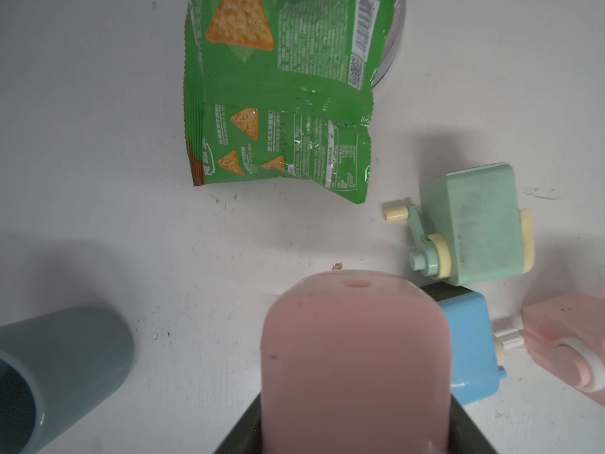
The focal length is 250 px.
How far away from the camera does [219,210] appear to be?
0.24 metres

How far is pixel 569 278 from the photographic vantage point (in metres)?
0.21

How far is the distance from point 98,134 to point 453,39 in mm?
329

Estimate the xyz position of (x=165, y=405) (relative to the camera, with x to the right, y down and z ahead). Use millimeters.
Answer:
(-124, 155, 247)

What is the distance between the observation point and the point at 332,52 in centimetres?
16.7

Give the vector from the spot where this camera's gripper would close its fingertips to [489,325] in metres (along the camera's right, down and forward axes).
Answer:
(0.127, 0.014, 0.080)

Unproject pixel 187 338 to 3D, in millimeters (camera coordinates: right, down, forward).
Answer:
(-102, 96, 244)

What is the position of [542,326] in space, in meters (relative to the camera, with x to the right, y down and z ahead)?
(0.210, 0.081, 0.188)

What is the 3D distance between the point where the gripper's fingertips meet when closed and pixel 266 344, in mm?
43

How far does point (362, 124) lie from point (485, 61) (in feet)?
0.51

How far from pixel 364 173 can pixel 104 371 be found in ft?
0.78

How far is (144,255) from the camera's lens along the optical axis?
0.815 feet

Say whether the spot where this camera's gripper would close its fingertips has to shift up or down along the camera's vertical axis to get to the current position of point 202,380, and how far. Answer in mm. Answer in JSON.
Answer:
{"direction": "down", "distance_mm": 77}

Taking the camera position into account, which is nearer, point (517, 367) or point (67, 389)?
point (67, 389)

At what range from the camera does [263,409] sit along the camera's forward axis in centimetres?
6.8

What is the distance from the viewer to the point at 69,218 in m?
0.25

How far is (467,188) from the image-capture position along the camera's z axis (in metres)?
0.17

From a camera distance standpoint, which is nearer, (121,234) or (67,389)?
(67,389)

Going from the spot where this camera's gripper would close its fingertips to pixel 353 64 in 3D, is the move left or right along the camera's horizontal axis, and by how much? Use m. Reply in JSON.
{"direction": "right", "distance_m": 0.020}

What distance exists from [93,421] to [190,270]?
6.12 inches

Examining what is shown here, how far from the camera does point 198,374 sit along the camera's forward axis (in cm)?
24.5

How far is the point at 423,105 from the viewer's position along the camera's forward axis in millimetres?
231

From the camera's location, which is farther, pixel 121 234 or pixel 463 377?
pixel 121 234

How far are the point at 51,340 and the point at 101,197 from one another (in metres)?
0.11

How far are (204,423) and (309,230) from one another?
7.74 inches
